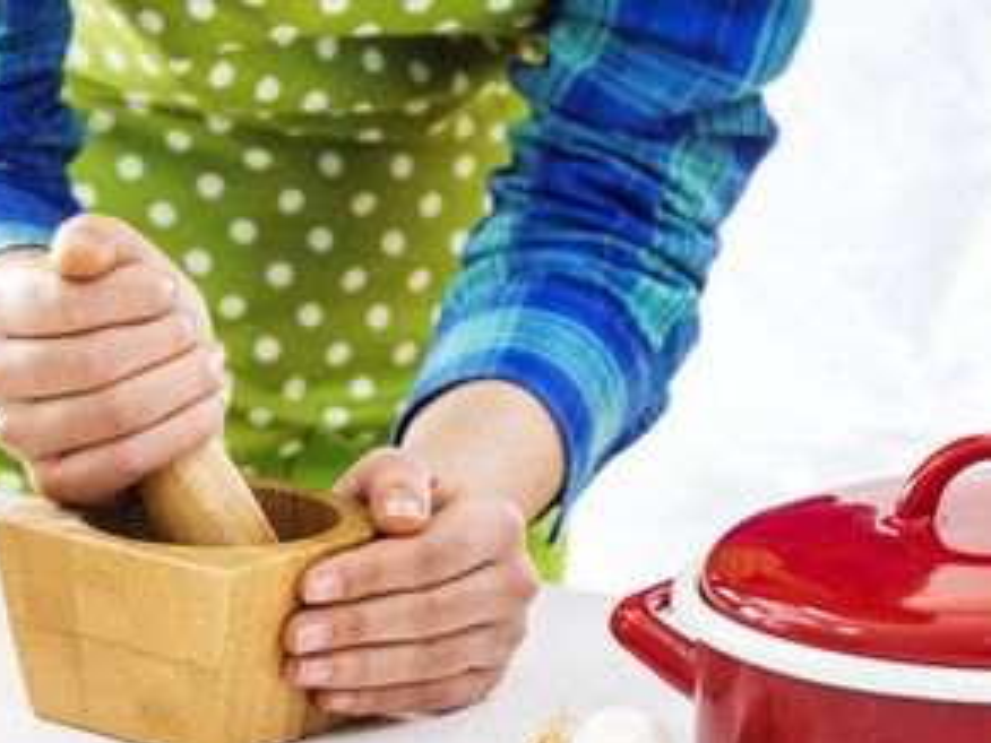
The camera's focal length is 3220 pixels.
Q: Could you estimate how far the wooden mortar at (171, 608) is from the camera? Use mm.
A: 1186
